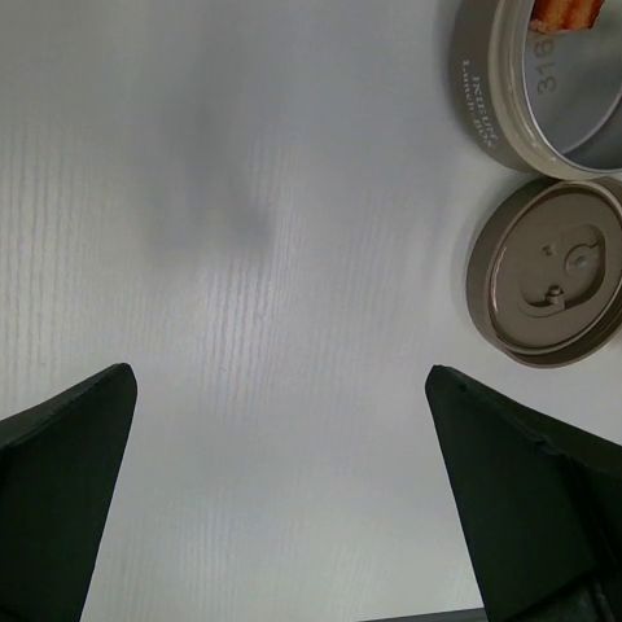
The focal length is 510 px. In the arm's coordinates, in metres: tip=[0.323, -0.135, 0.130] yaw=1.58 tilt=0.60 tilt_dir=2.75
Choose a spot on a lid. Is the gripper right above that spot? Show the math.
Lid: pixel (557, 268)
Going straight down, the gripper lands at: (226, 283)
Error right in the picture ≈ 0.202 m
Error up in the picture ≈ -0.001 m
Picture right, in the arm's axes = (cos(yaw), sin(yaw)) = (cos(1.58), sin(1.58)) = (-0.009, 1.000)
Picture up, in the arm's axes = (-sin(yaw), cos(yaw)) = (-1.000, -0.009)
Move = error right × picture right + error up × picture up = 0.202 × (-0.009, 1.000) + (-0.001) × (-1.000, -0.009) = (-0.001, 0.202) m
Target = tip + move = (0.323, -0.135) + (-0.001, 0.202) = (0.322, 0.067) m
Distance to move = √((-0.001)² + 0.202²) = 0.202 m
Lined up (within 0.02 m)? 0.202 ≥ 0.02, so no
